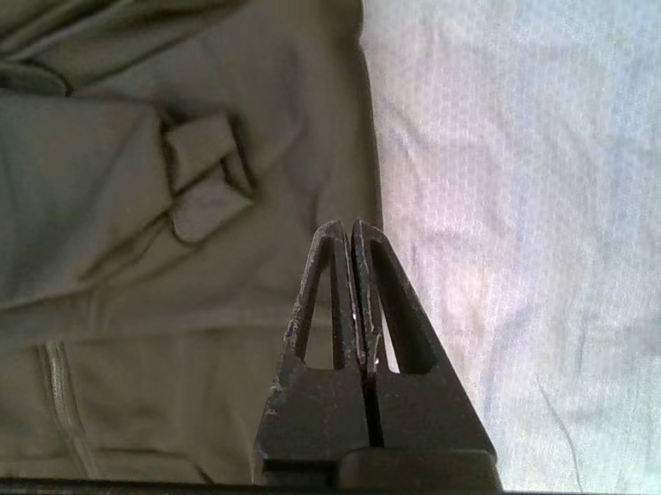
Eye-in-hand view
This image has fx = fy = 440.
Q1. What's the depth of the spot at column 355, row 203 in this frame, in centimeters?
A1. 30.8 cm.

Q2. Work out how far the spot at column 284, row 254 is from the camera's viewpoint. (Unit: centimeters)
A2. 32.1 cm.

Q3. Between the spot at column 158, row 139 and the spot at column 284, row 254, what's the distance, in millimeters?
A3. 115 mm.

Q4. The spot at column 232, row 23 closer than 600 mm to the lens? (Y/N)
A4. Y.

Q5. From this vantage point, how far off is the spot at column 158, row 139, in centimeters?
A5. 28.3 cm.

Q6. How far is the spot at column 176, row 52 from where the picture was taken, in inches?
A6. 11.2 in.

